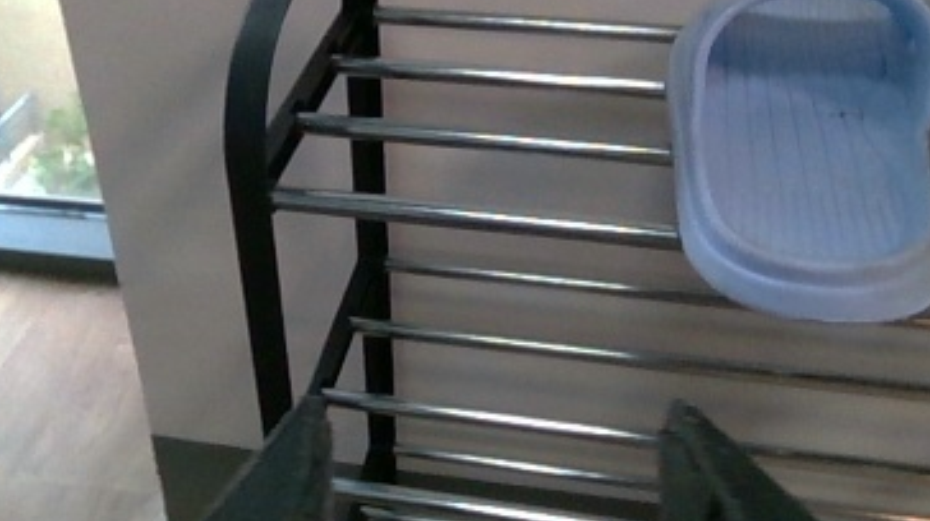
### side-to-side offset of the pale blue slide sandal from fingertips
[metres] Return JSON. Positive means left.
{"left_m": -0.154}

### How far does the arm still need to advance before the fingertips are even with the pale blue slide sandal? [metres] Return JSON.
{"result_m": 0.314}

